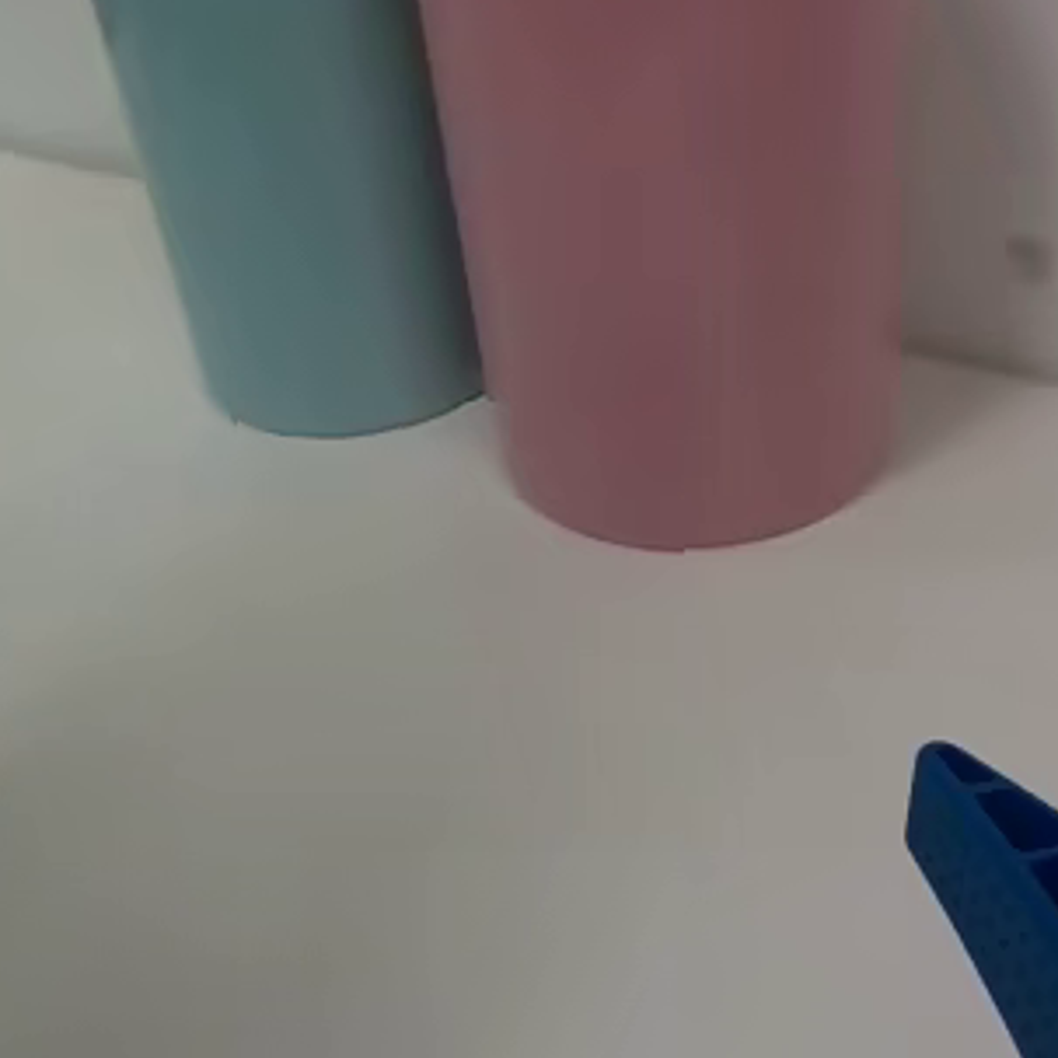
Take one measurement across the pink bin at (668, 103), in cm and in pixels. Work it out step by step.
True span: about 13.9 cm
Edges: (458, 204), (894, 142)
Span in pixels = sqrt((894 - 458)^2 + (204 - 142)^2) = 440 px
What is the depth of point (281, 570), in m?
0.504
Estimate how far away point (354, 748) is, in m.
0.423
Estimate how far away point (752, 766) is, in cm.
39.2
